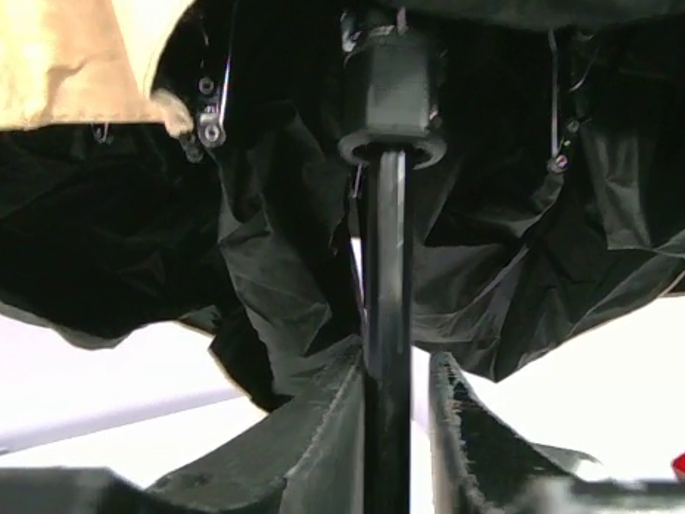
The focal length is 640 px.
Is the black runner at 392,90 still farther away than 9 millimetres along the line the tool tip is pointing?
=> Yes
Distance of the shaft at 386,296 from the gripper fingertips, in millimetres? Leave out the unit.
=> 30
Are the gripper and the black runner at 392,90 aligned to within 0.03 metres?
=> No
